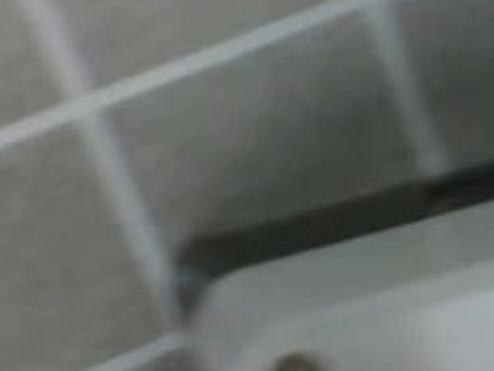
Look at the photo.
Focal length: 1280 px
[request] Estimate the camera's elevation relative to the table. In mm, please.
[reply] 196 mm
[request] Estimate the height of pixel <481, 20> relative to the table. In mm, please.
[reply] 0 mm
